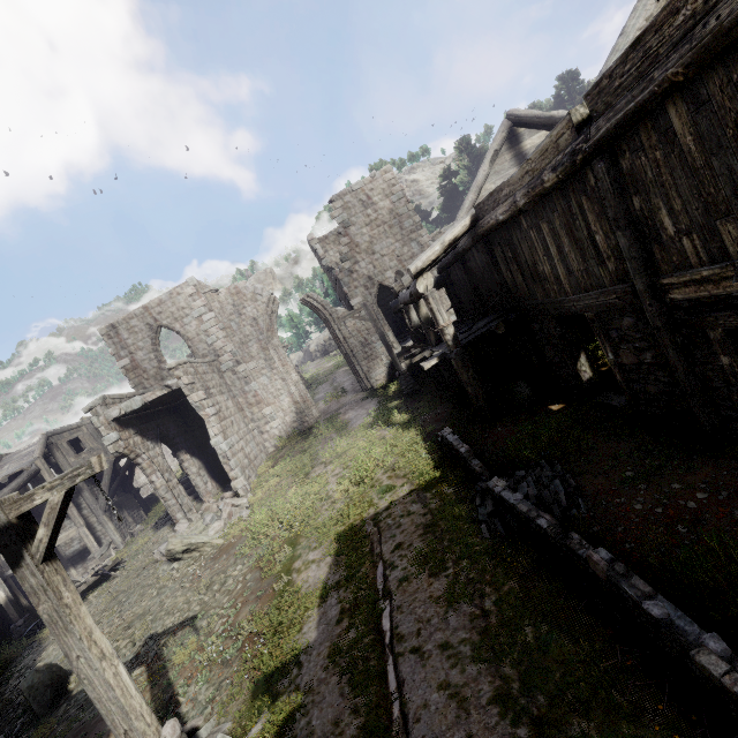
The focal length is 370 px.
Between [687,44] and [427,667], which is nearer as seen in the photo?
[687,44]

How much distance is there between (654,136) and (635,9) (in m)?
2.58

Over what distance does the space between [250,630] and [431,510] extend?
449cm

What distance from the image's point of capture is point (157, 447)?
56.5ft

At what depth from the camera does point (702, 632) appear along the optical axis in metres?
3.14

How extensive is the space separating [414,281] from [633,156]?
6079mm

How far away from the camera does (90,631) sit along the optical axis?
4.59 meters

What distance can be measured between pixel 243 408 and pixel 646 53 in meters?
20.6

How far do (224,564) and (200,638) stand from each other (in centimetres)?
288

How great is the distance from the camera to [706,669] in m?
2.92

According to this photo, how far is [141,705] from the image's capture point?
15.4 feet

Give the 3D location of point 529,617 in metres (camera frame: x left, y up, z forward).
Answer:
(-2.11, -3.26, 4.85)

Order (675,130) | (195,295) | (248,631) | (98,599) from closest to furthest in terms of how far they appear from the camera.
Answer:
1. (675,130)
2. (248,631)
3. (98,599)
4. (195,295)

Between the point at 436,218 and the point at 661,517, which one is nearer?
the point at 661,517

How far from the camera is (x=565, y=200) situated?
6770 mm

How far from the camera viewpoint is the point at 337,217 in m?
21.5

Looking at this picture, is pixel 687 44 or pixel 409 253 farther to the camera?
pixel 409 253

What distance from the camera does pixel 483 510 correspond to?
717 centimetres

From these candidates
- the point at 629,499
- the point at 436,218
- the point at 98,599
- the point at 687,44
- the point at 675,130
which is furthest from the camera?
the point at 436,218

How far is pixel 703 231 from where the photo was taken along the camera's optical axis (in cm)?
468

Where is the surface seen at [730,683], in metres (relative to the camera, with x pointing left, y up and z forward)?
(-2.72, -2.37, 2.78)

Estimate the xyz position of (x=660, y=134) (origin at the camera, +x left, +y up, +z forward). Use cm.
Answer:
(-365, 294, 463)

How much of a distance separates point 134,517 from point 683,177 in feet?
106
